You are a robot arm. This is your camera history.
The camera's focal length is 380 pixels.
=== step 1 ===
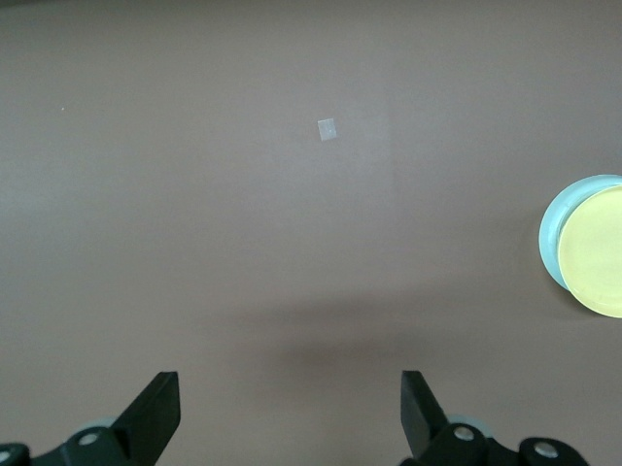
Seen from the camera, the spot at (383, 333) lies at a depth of 57.3 centimeters.
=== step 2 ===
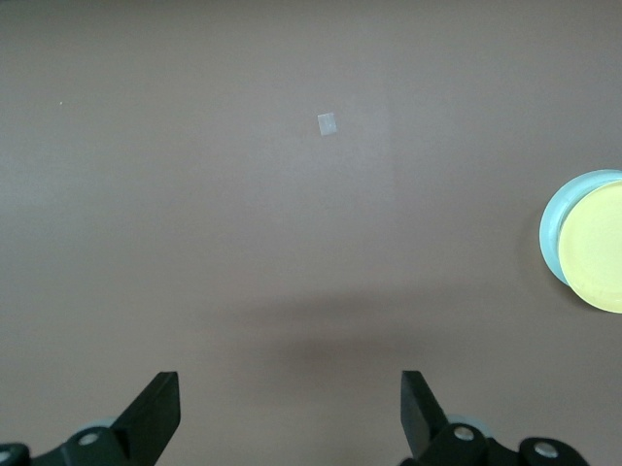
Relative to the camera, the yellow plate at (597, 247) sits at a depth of 51.0 centimeters.
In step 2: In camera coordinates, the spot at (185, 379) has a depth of 60.3 centimeters.
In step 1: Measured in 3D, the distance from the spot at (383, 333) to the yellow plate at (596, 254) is 31.3 centimeters.
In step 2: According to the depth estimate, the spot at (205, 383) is 60.2 centimeters from the camera.
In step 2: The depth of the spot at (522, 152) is 53.4 centimeters.
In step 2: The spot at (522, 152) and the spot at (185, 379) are 61.7 centimeters apart.
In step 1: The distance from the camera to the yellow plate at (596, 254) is 51.2 centimeters.
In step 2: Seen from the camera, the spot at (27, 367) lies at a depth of 62.2 centimeters.
